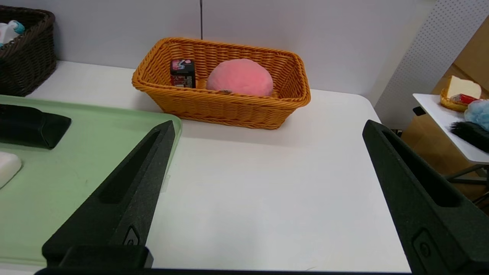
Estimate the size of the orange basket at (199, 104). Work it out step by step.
True size ≈ 28.9 cm
Opposite edges: (134, 72), (310, 94)
Size in the image = sqrt((310 - 134)^2 + (94 - 72)^2) = 177 px
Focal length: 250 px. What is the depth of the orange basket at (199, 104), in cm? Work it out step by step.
Distance = focal length * true size / size in the image = 250 * 28.9 / 177 = 40.8 cm
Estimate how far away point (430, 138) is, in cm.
158.7
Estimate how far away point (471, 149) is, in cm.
89.3
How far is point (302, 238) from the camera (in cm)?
31.8
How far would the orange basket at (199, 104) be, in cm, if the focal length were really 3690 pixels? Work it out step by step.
Distance = focal length * true size / size in the image = 3690 * 28.9 / 177 = 602.5 cm
